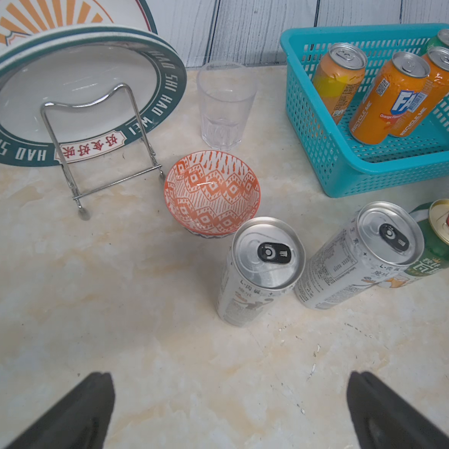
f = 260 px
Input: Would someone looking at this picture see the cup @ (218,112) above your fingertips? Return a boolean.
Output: True.
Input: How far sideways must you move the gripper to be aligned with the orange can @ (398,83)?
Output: Close to 23.7 centimeters right.
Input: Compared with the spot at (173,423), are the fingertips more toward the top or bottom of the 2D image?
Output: The fingertips are nearer the top of the 2D image than the spot at (173,423).
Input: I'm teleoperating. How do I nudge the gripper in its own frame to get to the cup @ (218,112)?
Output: It's 0.6 centimeters left, 7.0 centimeters up and 30.3 centimeters forward.
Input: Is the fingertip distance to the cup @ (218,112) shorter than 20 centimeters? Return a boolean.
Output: false
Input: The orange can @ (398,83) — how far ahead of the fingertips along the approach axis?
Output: Still 33.3 centimeters.
